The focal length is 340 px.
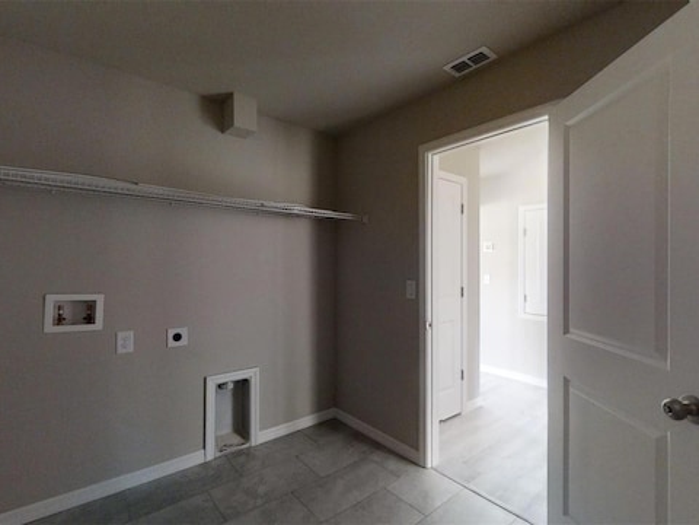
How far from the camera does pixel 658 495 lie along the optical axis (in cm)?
107

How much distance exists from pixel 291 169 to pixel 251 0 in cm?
133

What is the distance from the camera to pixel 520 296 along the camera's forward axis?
409 centimetres

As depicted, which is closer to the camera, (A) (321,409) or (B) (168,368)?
(B) (168,368)

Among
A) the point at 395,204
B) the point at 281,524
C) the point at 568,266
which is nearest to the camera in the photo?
the point at 568,266

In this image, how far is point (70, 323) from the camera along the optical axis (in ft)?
5.77

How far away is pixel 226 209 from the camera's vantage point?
7.56 ft

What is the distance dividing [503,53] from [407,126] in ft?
2.37

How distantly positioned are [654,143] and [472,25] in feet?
3.11

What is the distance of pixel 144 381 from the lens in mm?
1996

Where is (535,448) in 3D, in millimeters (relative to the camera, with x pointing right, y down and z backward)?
(1330, 1337, -2527)

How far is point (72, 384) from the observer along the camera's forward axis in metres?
1.76

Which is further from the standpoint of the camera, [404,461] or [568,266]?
[404,461]

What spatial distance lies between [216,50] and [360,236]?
154 cm

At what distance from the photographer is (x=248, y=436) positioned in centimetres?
243

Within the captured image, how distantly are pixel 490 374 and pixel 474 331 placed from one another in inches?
49.6

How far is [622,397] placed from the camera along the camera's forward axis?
1170 mm

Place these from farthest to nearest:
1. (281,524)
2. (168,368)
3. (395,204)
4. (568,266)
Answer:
1. (395,204)
2. (168,368)
3. (281,524)
4. (568,266)

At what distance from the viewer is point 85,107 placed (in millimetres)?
1812

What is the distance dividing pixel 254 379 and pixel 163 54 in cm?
206

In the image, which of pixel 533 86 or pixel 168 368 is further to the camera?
pixel 168 368

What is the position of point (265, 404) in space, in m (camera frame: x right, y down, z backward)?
(-0.63, 1.05, -2.53)

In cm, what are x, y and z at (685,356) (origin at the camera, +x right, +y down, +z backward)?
(90, 25, -96)
